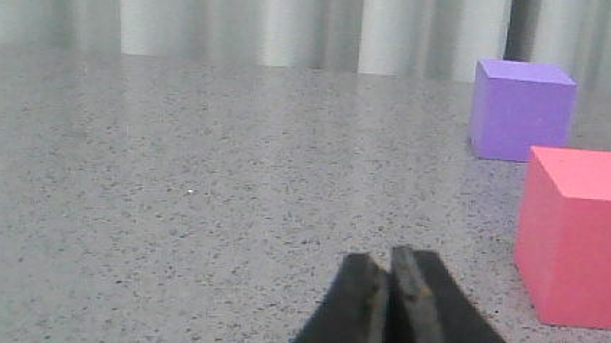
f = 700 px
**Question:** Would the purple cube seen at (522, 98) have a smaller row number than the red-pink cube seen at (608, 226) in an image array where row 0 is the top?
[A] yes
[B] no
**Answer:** [A] yes

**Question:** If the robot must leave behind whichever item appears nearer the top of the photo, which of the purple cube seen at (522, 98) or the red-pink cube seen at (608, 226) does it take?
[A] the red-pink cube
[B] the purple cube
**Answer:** [A] the red-pink cube

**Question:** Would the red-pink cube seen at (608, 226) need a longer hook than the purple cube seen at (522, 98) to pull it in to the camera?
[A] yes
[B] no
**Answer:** [B] no

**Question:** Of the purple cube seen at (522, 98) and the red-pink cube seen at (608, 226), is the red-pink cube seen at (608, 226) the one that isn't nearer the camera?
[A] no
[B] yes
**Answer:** [A] no

